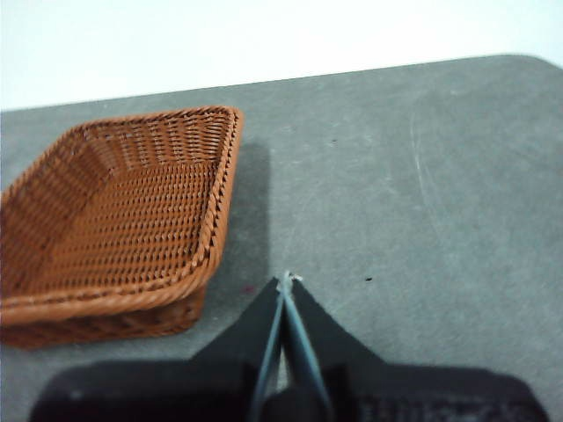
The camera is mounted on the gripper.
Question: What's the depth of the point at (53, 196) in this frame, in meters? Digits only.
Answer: 0.356

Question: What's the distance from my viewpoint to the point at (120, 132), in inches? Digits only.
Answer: 17.4

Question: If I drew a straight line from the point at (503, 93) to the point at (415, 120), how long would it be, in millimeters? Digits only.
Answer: 145

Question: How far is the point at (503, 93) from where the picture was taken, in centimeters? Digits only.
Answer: 54.9

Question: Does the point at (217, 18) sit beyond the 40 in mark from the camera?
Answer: nope

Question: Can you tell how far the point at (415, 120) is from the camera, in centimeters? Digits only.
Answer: 51.1

